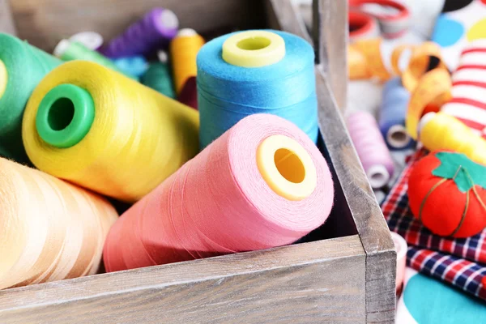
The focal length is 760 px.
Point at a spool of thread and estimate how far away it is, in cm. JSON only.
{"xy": [238, 200], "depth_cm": 31.1}
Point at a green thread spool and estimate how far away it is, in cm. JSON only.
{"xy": [84, 55], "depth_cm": 54.7}
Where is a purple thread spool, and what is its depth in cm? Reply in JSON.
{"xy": [144, 35], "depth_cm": 59.6}
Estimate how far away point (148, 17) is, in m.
0.59
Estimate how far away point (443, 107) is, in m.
0.58
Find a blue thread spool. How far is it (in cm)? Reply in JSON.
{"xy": [255, 81], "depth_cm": 36.9}
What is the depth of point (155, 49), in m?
0.63
